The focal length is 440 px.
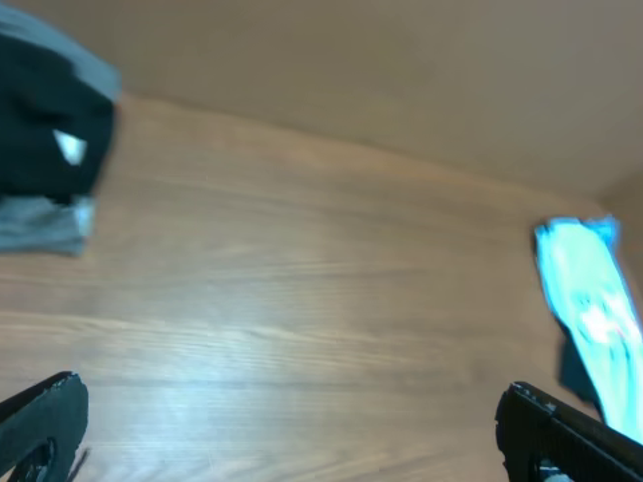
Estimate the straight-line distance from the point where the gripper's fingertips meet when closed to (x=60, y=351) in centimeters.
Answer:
48.7

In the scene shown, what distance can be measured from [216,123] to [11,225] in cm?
35.2

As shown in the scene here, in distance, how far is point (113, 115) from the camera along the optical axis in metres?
0.554

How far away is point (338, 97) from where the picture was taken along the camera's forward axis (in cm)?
73.2

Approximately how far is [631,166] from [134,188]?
3.443 ft

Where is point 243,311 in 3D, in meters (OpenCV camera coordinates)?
(-0.108, 0.096, 0.592)

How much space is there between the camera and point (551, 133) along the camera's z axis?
877mm

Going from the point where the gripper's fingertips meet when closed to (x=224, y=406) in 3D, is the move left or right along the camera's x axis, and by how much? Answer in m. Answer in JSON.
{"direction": "left", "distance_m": 0.113}

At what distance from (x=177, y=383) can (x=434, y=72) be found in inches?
23.51

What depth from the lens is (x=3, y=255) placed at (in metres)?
0.491

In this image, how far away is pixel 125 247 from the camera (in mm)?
560

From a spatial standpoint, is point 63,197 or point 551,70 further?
point 551,70

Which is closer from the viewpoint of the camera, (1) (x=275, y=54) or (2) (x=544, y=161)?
(1) (x=275, y=54)

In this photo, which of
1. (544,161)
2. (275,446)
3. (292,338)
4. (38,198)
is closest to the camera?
(38,198)

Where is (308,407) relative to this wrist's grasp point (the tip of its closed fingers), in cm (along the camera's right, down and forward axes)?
(-1.1, 18.6, 47.7)

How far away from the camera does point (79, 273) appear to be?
0.520 m

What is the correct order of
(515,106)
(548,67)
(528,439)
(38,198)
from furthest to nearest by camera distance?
1. (515,106)
2. (548,67)
3. (38,198)
4. (528,439)

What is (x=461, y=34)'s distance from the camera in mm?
643

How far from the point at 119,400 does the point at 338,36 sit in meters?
0.558

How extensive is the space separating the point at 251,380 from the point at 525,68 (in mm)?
642

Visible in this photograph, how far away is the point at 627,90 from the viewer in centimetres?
78.9

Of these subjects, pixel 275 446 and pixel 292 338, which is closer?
pixel 275 446

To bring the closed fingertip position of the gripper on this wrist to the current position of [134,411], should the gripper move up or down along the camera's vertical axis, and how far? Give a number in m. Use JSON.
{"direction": "down", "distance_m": 0.161}

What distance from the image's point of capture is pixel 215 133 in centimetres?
71.0

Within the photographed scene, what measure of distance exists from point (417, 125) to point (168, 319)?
55.8 cm

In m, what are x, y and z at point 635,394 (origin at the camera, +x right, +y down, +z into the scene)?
(0.576, 0.282, 0.828)

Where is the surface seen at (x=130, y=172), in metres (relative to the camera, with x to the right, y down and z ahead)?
(-0.276, -0.100, 0.612)
